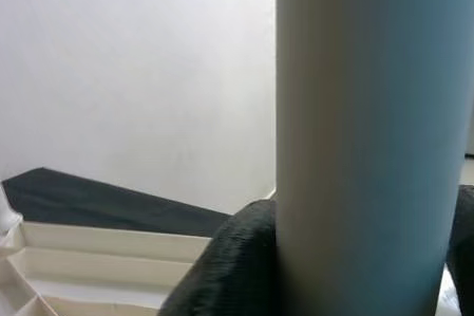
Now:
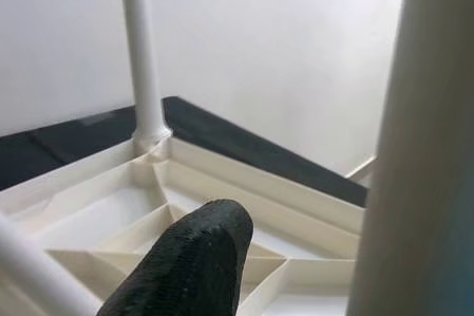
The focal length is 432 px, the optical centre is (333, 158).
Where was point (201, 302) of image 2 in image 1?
on the gripper
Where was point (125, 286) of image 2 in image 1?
on the gripper
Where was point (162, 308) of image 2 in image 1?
on the gripper
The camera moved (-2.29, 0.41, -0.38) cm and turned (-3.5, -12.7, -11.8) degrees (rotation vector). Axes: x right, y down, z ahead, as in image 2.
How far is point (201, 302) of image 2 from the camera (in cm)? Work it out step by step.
Same point in image 1: it moves with the camera, so can't triangulate
Depth: about 6.8 cm
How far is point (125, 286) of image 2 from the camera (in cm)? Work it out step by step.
Same point in image 1: it moves with the camera, so can't triangulate
Depth: about 6.6 cm
